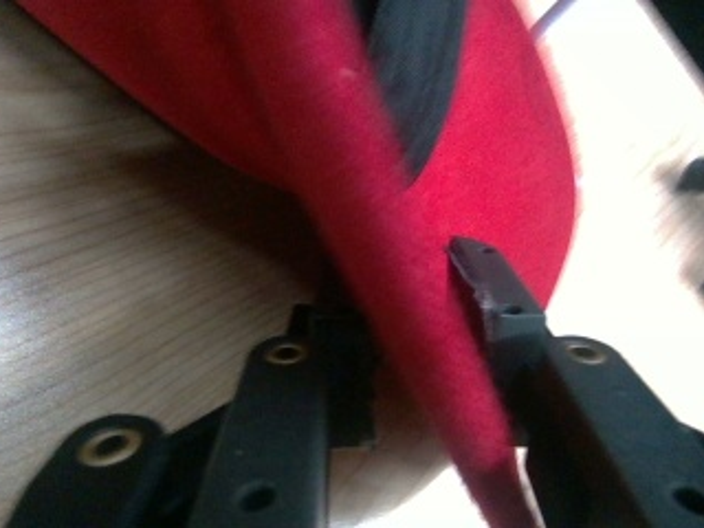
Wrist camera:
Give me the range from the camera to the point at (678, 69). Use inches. 16.9 inches.
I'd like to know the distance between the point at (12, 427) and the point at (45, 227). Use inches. 1.6 inches.
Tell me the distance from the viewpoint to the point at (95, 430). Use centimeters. 6.1 centimeters.
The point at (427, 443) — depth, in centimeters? 11.6 centimeters.
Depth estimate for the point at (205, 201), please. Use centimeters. 12.7 centimeters.
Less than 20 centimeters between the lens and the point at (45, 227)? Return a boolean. True
